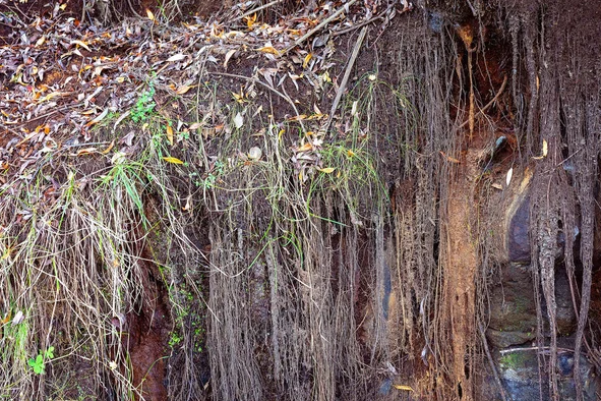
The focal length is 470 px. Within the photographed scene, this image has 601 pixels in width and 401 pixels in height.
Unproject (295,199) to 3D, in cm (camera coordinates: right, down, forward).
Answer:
(-3, 0, 268)

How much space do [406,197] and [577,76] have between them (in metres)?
1.10

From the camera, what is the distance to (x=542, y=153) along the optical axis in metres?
2.54

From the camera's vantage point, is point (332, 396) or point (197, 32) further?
point (197, 32)

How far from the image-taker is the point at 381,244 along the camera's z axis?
9.24ft

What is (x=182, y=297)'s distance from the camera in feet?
9.25

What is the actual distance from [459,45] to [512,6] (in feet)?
1.15

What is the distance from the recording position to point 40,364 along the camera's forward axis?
2578 millimetres

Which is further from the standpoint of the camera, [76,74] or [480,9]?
[76,74]

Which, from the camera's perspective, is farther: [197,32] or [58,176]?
[197,32]

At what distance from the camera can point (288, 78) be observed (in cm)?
295

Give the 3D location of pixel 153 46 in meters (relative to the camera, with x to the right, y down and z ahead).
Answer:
(-1.08, -1.13, 3.46)

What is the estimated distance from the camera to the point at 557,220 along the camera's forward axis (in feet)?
8.11

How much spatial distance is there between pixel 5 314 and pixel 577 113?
3.21m

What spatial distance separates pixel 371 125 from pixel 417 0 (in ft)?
2.59

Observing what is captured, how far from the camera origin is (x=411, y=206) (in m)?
2.86

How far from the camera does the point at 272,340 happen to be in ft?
9.09

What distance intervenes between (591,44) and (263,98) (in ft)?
5.95

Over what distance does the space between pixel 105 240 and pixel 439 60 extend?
7.14 feet

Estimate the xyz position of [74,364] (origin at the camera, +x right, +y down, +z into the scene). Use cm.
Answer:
(-131, 95, 274)

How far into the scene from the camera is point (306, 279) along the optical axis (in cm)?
270
